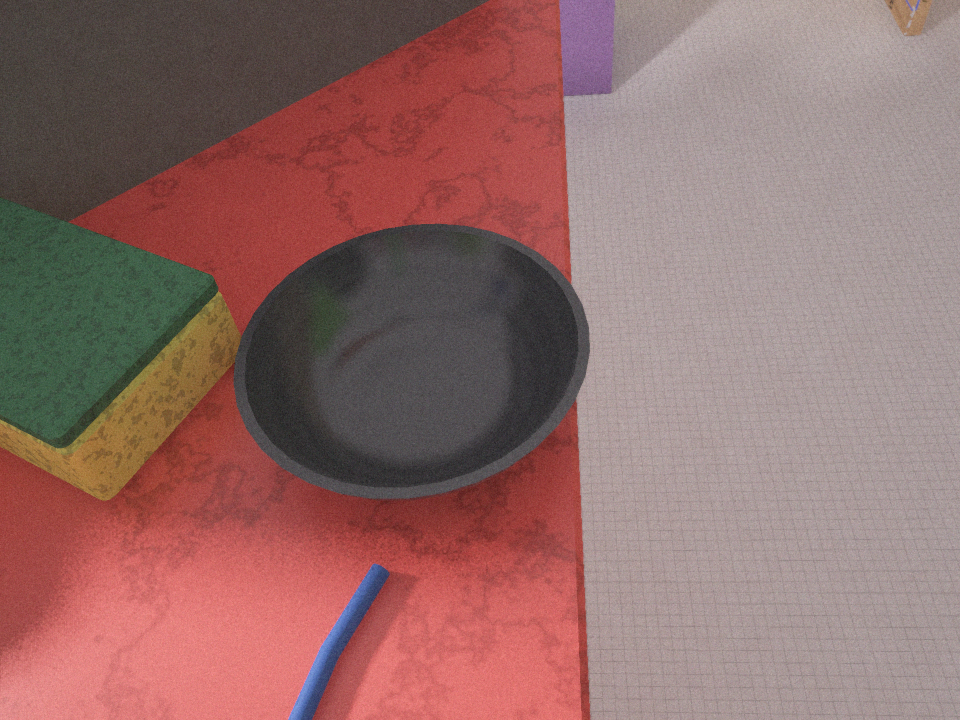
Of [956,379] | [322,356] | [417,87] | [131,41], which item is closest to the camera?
[322,356]

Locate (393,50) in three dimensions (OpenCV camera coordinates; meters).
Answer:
(-0.038, -0.136, 0.366)

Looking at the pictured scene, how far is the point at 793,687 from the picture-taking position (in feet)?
2.926

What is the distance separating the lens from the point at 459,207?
0.967 feet

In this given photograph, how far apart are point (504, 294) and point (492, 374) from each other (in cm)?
2.5

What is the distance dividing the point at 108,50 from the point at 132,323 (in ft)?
0.386

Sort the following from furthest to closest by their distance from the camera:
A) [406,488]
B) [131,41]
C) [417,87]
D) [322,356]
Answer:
[417,87] → [131,41] → [322,356] → [406,488]

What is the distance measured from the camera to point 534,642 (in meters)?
0.193

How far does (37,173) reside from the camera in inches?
11.47

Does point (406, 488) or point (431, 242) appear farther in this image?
point (431, 242)

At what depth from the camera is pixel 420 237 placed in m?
0.251

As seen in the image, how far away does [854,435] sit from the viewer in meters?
1.084

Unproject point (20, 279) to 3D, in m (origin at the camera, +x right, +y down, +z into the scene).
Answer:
(-0.133, -0.023, 0.241)

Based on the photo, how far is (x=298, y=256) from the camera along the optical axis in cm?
28.6

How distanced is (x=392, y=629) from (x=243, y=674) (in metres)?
0.036

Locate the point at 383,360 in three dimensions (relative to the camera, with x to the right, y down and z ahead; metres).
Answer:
(-0.029, 0.000, 0.247)

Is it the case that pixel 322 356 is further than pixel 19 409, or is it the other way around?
pixel 322 356

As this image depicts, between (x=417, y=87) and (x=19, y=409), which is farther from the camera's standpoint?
(x=417, y=87)

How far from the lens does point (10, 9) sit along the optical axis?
0.258m

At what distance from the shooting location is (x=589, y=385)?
3.852 ft

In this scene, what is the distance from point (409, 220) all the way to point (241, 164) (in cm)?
7.9

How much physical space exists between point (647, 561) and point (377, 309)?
821 mm

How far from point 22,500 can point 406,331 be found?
0.117 metres
